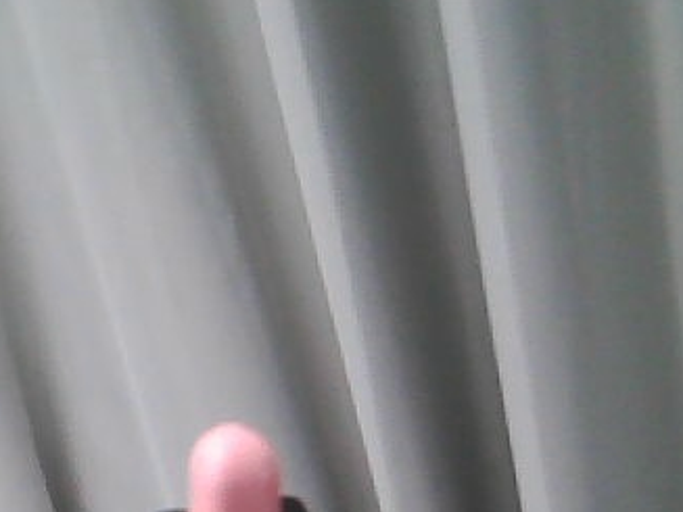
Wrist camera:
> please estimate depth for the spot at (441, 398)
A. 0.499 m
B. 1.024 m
A
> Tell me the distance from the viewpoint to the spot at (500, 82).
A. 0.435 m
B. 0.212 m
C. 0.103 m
A
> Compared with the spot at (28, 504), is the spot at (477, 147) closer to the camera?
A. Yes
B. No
A
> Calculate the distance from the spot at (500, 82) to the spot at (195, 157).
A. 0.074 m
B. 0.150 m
B
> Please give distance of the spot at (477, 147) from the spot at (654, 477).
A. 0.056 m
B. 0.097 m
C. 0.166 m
C
